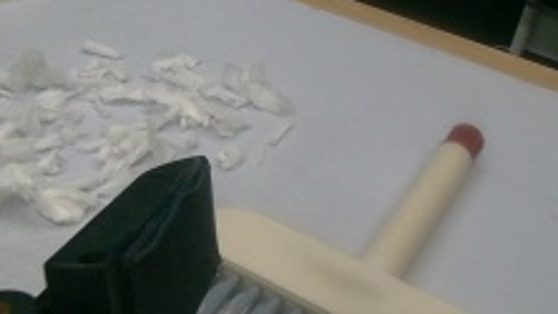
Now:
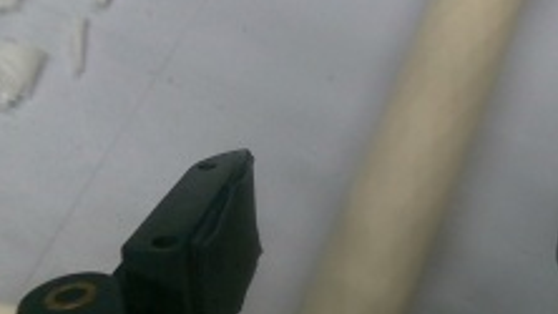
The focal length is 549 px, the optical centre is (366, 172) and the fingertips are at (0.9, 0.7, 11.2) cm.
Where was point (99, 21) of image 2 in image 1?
[271, 149]
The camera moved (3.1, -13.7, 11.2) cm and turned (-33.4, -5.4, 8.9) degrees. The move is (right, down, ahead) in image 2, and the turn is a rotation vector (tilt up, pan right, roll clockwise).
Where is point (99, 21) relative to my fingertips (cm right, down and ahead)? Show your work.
Same point in image 1: (271, 149)
Lens distortion: small
Corrected for the turn = (271, 149) rotated by (33.4, 5.4, -8.9) degrees = (278, -203)
Shift in y = -203 − 21 = -224 px
Pixels from centre = -203 − 172 = -375 px
Depth = (focal length × move down − pixels from centre × move ahead) ÷ shift = (549 × (-13.7) − (-375) × 11.2) ÷ (-224) = (-7521.3 − (-4200)) ÷ (-224) = -3321.3 ÷ (-224) = 14.8 cm
Right of the camera = (x − centre x) × depth ÷ focal length = (99 − 366) × 14.8 ÷ 549 = -7.2 cm
Down from the camera = (y − centre y) × depth ÷ focal length = (21 − 172) × 14.8 ÷ 549 = -4.1 cm
From the fingertips = (right, down, depth) − fingertips = (-7.2, -4.1, 14.8) − (0.9, 0.7, 11.2) = (-8.1, -4.8, 3.6) cm
Between the fingers? no
